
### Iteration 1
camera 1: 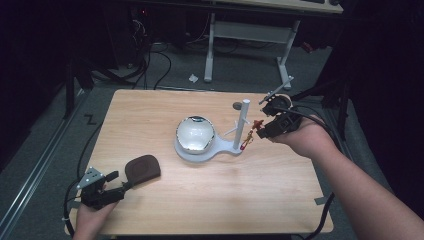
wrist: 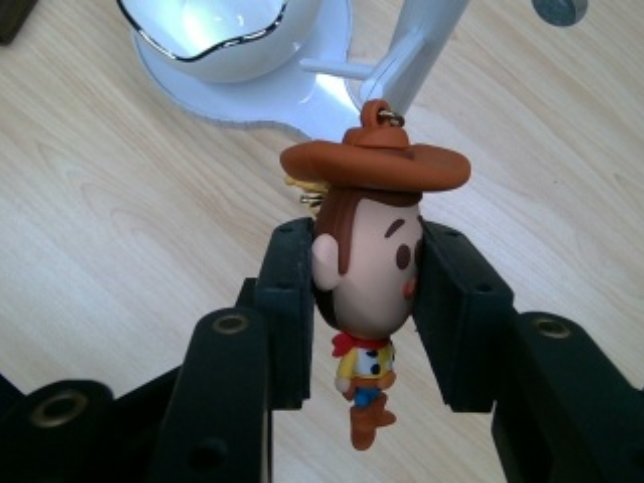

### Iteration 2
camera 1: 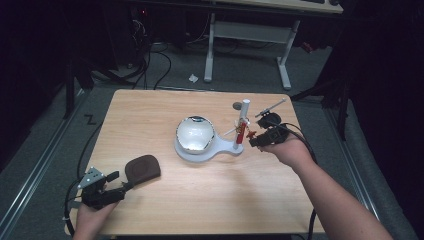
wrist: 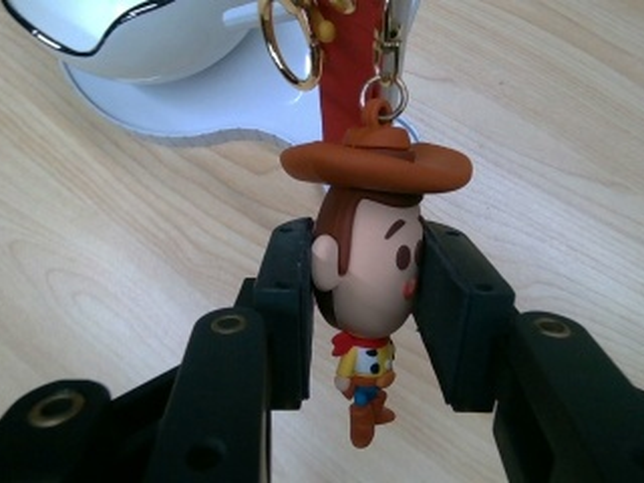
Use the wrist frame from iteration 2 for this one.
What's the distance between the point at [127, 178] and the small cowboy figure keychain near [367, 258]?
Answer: 21.3 centimeters
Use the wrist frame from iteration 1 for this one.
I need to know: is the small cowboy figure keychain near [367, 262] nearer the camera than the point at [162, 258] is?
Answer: Yes
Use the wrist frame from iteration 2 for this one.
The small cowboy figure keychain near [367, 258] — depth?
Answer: 8.9 centimeters
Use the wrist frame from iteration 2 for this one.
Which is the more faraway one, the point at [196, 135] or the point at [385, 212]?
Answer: The point at [196, 135]
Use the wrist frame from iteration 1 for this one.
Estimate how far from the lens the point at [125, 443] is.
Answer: 6.3 centimeters
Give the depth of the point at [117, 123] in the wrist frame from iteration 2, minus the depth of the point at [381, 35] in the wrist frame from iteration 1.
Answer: -10.5 centimeters
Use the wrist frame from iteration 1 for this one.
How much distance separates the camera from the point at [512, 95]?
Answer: 35.5 centimeters
